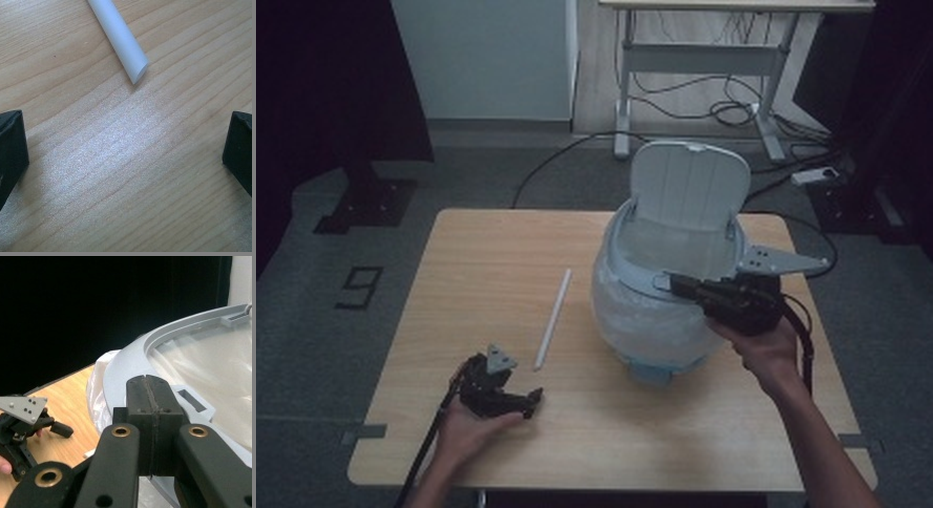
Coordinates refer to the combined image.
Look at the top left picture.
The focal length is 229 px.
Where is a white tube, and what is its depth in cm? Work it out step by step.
Location: (123, 44)
Opposite edges: (110, 42), (131, 31)
Size in pixels = √((131 − 110)² + (42 − 31)²) = 24 px
Actual size ≈ 1.2 cm
Distance = focal length × actual size / size in pixels = 229 × 1.2 / 24 = 11.5 cm
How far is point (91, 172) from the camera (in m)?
0.10
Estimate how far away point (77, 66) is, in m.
0.12
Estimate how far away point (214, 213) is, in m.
0.09
